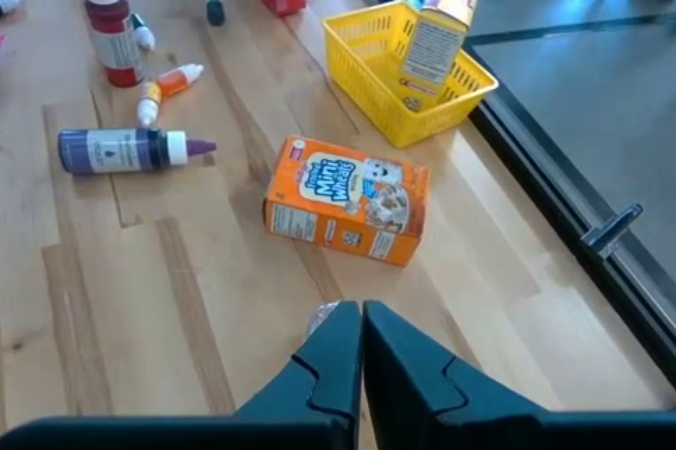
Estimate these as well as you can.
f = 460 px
**Need depth of the orange box from the camera. Use cm. Round it.**
35 centimetres.

**would the orange box be more than 20 centimetres across
Write 1 for yes and 0 for no.**
0

**What length does the tiny bottle at column 98, row 151 have? Use cm. Round it.**
12 centimetres.

